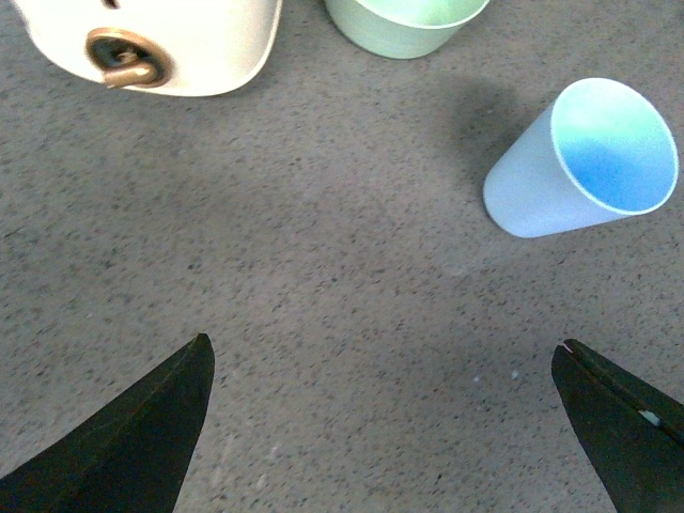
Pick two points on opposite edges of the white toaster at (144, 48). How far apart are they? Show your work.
Physical size ≈ 12.2 cm
Opposite edges: (37, 48), (270, 48)
Size in the image = 270 - 37 = 233 px
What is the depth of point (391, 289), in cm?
26.1
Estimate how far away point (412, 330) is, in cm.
25.7
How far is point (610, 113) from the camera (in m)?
0.247
